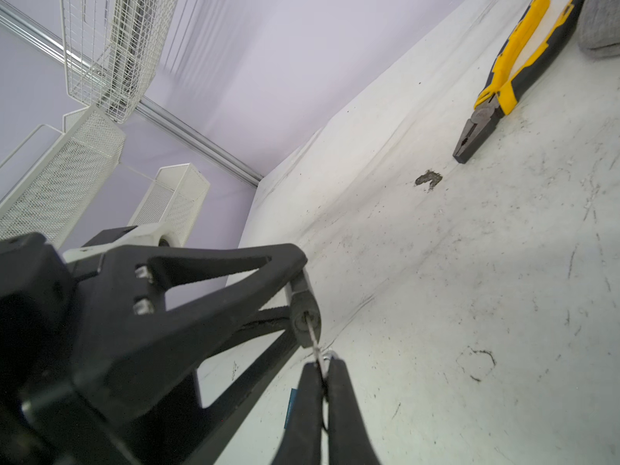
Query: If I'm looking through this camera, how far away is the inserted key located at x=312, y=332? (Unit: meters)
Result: 0.115 m
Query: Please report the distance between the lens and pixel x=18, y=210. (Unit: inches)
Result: 16.2 in
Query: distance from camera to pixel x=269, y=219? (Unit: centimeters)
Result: 59.3 cm
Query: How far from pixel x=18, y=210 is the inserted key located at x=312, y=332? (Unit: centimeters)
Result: 53.3 cm
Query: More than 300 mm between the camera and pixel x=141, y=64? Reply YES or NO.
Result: YES
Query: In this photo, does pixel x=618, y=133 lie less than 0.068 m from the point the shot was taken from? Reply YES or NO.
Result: NO
